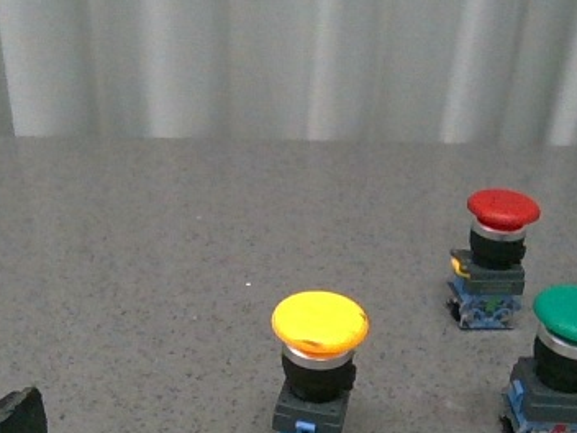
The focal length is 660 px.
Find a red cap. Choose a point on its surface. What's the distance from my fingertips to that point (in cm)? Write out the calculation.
Where the fingertips would meet: pixel (301, 403), depth ~ 10.2 cm
Red cap: pixel (504, 210), depth ~ 35.4 cm
Ahead = object depth - fingertip depth = 35.4 - 10.2 = 25.2 cm
Right of the fingertips ~ 13.2 cm
Down from the fingertips ~ -5.1 cm
Distance = sqrt(ahead**2 + right**2 + down**2) = sqrt(25.2**2 + 13.2**2 + (-5.1)**2) = 28.9 cm
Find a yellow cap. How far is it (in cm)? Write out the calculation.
Pixel: (322, 325)
Edges: (272, 324), (368, 324)
Apparent size = 368 - 272 = 96 px
Physical size ~ 3.8 cm
Depth = focal length * physical size / apparent size = 660 * 3.8 / 96 = 26.1 cm
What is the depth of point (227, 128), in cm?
69.6
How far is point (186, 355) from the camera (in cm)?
36.2
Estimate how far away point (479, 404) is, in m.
0.33
